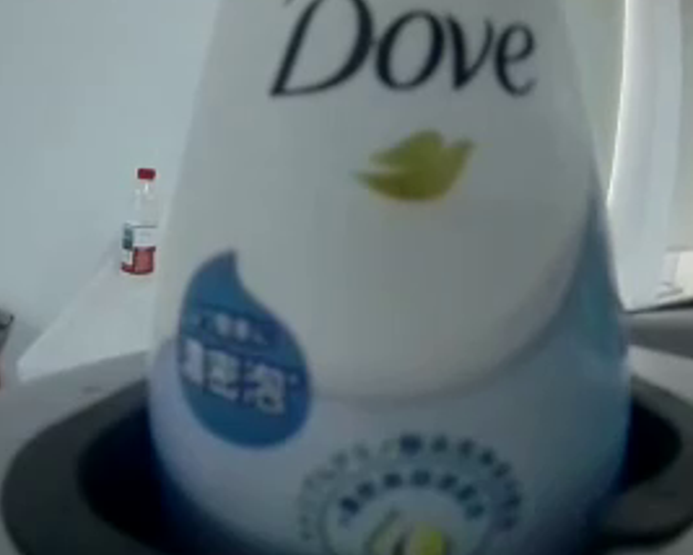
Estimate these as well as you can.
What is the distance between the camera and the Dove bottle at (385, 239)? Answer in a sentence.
The Dove bottle at (385, 239) is at a depth of 0.057 metres.
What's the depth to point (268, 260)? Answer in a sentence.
Measured from the camera, point (268, 260) is 0.061 metres away.
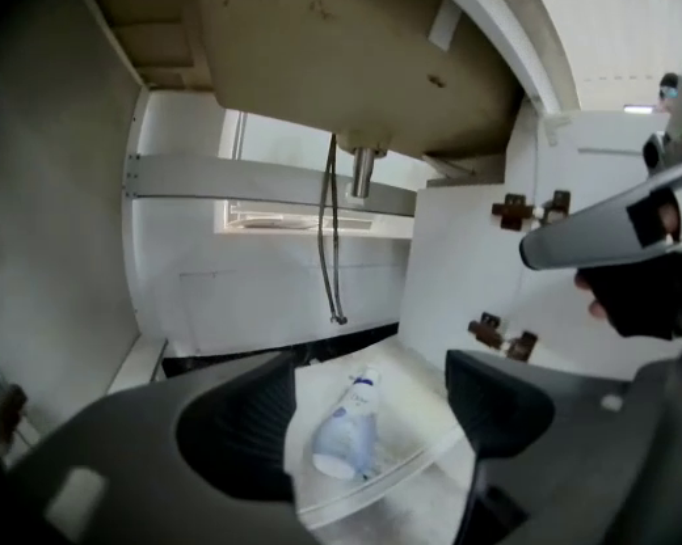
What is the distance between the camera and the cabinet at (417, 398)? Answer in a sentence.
The cabinet at (417, 398) is at a depth of 0.274 metres.
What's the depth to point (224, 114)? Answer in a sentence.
Measured from the camera, point (224, 114) is 0.326 metres away.
